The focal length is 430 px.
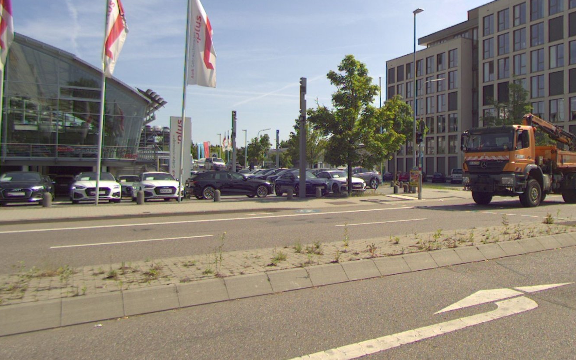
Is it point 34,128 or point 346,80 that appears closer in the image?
point 346,80

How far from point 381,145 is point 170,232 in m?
15.9

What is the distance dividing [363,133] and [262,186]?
20.8 feet

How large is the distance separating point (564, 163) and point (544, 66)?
152 ft

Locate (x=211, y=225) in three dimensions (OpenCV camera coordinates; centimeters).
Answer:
(-183, 106, 1068)

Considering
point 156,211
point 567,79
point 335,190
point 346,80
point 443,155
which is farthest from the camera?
point 443,155

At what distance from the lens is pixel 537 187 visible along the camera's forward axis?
1611cm

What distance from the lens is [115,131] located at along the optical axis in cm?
5116

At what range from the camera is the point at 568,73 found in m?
52.1

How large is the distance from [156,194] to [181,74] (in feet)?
17.2

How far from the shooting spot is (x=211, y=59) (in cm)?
1807

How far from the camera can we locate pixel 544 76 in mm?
54978

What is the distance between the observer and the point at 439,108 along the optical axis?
239 ft

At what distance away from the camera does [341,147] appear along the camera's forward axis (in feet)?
69.2

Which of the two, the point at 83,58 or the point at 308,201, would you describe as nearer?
the point at 308,201

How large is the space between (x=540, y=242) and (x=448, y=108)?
226 feet

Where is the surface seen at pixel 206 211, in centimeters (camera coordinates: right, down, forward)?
(-265, 97, 1446)

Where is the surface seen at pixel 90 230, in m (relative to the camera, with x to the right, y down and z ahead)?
(-4.45, 1.08, 10.17)

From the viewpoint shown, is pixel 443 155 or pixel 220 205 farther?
pixel 443 155

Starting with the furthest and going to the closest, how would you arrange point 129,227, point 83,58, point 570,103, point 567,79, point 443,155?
point 443,155
point 570,103
point 567,79
point 83,58
point 129,227

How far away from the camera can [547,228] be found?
24.8 ft

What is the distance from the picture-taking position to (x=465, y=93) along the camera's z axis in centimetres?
6932

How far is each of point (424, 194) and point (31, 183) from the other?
17.2m
